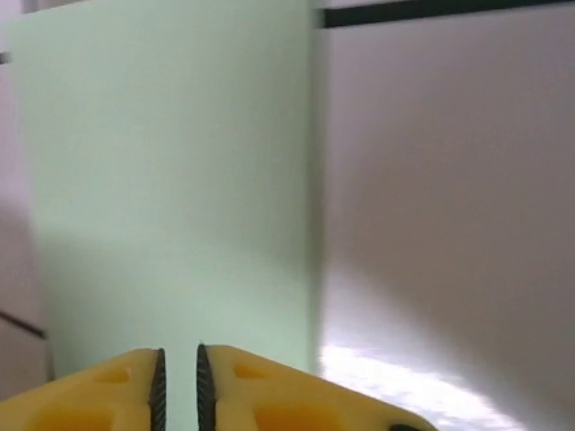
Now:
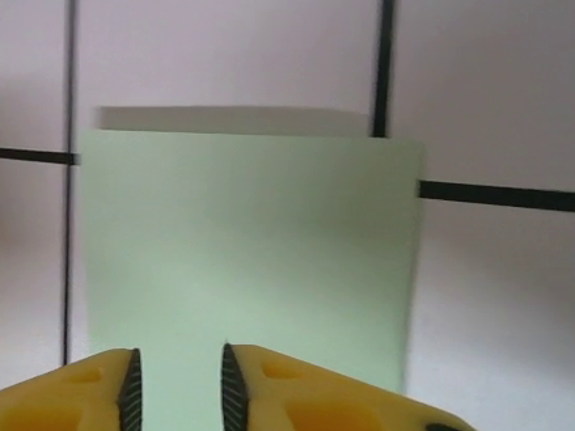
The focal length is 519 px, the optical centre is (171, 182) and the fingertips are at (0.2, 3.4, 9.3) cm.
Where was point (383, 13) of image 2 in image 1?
out of view
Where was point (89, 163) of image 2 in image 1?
[20, 58]
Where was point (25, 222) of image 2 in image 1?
out of view
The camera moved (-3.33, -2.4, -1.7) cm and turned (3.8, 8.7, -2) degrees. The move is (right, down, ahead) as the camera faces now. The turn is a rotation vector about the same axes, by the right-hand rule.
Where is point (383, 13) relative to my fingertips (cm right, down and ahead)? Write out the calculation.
In image 1: out of view, so can't triangulate
Depth by eye ≈ 11.9 cm
Right of the camera = (x − centre x) × depth ÷ focal length = (383 − 171) × 11.9 ÷ 519 = 4.9 cm
Down from the camera = (y − centre y) × depth ÷ focal length = (13 − 182) × 11.9 ÷ 519 = -3.9 cm
From the fingertips = (right, down, depth) − fingertips = (4.9, -3.9, 11.9) − (0.2, 3.4, 9.3) = (4.7, -7.3, 2.6) cm
Between the fingers? no
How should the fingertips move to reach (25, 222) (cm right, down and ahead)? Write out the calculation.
In image 1: out of view, so can't triangulate
Depth by eye ≈ 19.2 cm
Right of the camera = (x − centre x) × depth ÷ focal length = (25 − 171) × 19.2 ÷ 519 = -5.4 cm
Down from the camera = (y − centre y) × depth ÷ focal length = (222 − 182) × 19.2 ÷ 519 = 1.5 cm
From the fingertips = (right, down, depth) − fingertips = (-5.4, 1.5, 19.2) − (0.2, 3.4, 9.3) = (-5.6, -1.9, 9.9) cm
Between the fingers? no
